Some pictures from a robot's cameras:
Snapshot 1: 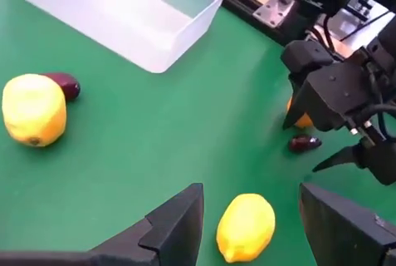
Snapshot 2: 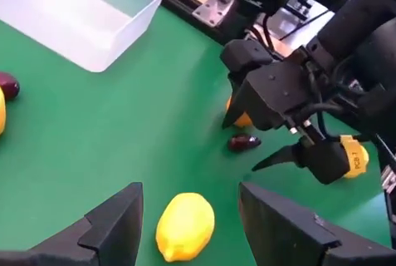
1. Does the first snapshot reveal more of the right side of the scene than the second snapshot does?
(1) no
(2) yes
(1) no
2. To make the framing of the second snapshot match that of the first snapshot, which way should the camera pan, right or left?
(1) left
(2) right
(1) left
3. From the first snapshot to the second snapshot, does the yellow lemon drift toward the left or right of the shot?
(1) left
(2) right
(1) left
